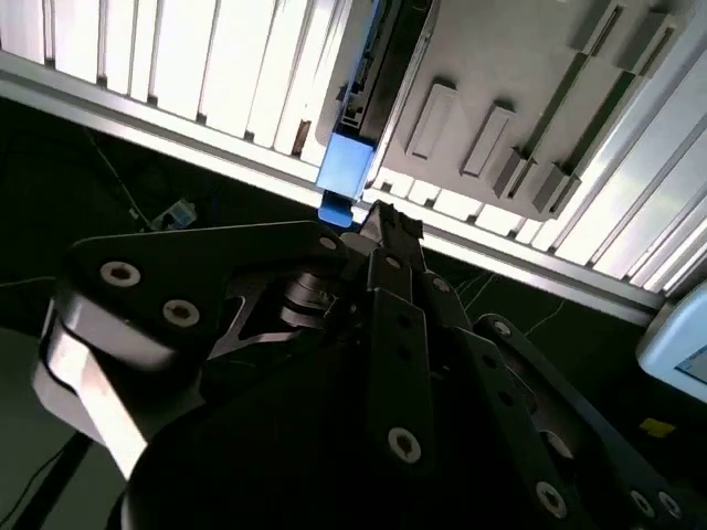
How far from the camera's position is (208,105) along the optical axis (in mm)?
343

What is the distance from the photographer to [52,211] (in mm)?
1351

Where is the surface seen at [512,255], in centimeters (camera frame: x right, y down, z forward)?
(14.7, -0.7, 39.9)

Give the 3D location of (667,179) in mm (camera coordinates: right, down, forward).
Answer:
(253, -67, 346)

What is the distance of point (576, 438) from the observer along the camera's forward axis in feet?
0.315

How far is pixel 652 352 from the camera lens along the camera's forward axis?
0.398 metres

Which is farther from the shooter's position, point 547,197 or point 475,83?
point 547,197

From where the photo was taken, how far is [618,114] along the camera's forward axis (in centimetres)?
30.8

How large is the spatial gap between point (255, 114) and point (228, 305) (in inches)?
11.04

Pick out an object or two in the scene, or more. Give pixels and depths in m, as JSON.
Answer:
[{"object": "pale grey block", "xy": [483, 77], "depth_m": 0.308}, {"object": "broad plate", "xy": [475, 99], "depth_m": 0.316}]

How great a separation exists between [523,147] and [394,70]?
0.196 m

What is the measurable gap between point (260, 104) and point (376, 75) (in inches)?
7.36

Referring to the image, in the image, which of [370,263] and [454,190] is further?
[454,190]

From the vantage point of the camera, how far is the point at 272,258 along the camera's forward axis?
0.099 metres

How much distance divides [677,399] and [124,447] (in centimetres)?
204.6

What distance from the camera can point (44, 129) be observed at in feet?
4.003

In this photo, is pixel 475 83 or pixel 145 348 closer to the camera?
pixel 145 348

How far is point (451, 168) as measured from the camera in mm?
345
